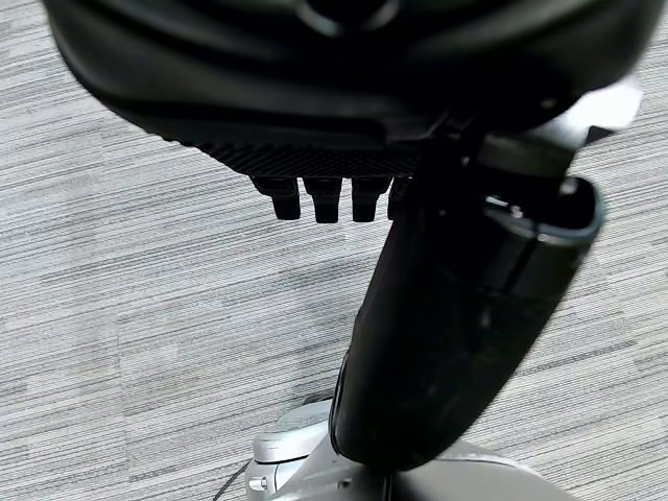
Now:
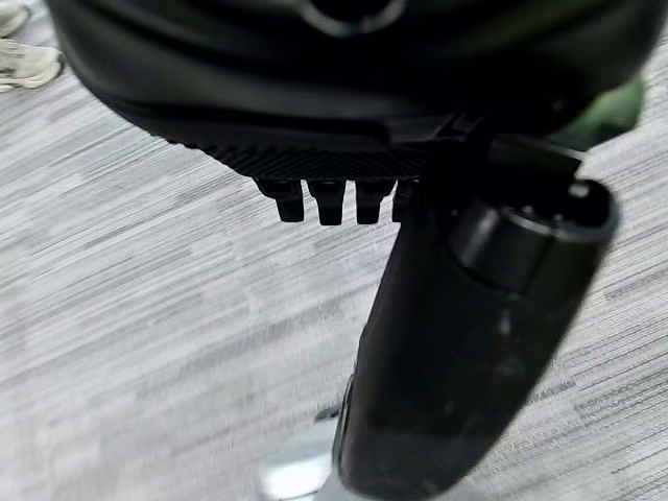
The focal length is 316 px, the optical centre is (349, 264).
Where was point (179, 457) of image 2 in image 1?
[268, 362]
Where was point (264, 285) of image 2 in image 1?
hidden
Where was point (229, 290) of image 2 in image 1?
hidden
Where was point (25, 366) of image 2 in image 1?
[96, 258]
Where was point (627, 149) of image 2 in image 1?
out of view
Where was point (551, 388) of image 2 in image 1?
[615, 342]
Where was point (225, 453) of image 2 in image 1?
[316, 363]
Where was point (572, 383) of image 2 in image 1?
[632, 340]
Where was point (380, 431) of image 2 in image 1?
on the gripper
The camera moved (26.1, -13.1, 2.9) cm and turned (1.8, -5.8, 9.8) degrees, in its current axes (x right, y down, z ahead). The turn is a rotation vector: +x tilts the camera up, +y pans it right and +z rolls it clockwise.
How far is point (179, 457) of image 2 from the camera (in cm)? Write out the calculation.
Match in image 1: (268, 362)
Lens distortion: small
Corrected for the turn = (268, 362) rotated by (-1.8, 5.8, -9.8) degrees = (319, 381)
Parallax in x = 319 - 179 = 140 px
Pixels from centre = 319 - 349 = -30 px
Depth = (focal length · move right - pixels from centre · move ahead) / parallax = (316 · 26.1 - (-30) · 2.9) / 140 = (8247.6 - (-87)) / 140 = 8334.6 / 140 = 59.5 cm
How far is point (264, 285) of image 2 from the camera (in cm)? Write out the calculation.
Match in image 1: hidden, so can't triangulate
Depth ≈ 66.0 cm
